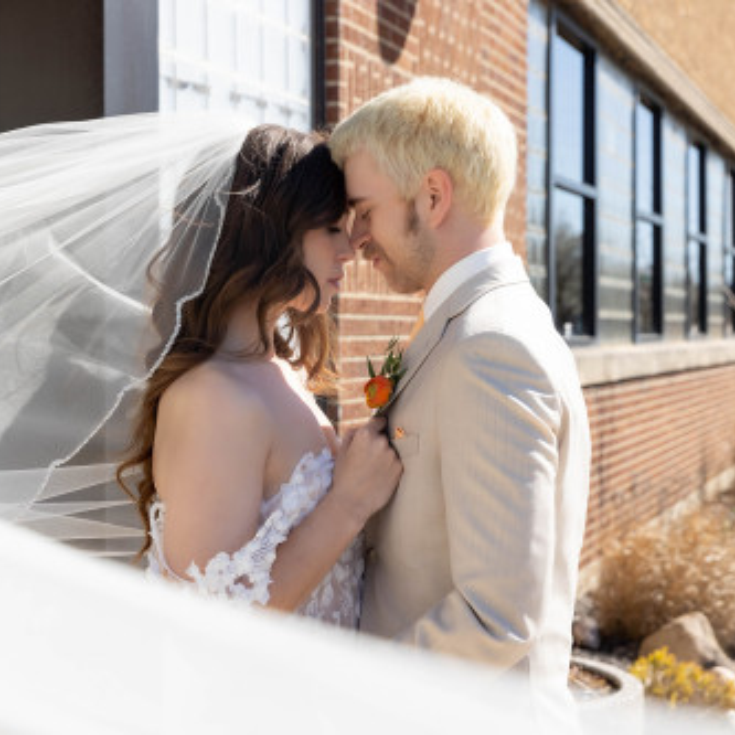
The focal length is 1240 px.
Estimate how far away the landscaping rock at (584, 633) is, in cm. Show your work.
Edges: (586, 616), (586, 650)
Physical span ≈ 19.9 cm
Span in the image = 650 - 616 = 34 px
Depth = focal length · physical span / span in the image = 1240 · 19.9 / 34 = 725.8 cm
